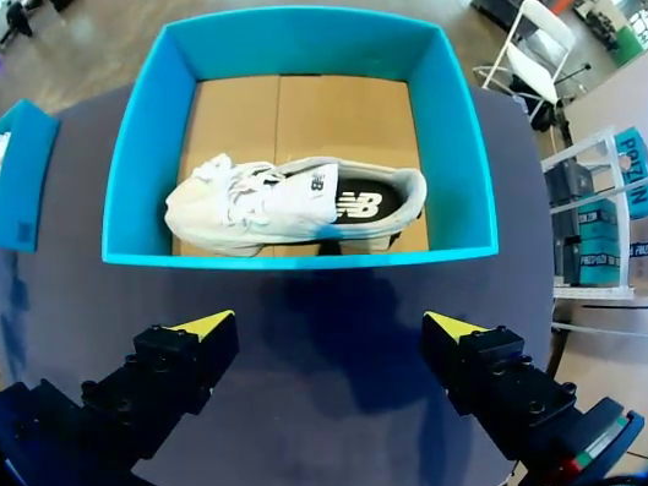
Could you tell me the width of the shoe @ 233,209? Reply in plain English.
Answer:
It's about 3.0 inches across.
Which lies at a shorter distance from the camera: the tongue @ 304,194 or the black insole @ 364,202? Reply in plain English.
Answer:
The tongue is in front.
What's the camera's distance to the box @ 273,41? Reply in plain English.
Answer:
Somewhere near 11.1 inches.
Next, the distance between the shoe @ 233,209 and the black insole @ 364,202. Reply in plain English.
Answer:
5.6 inches or so.
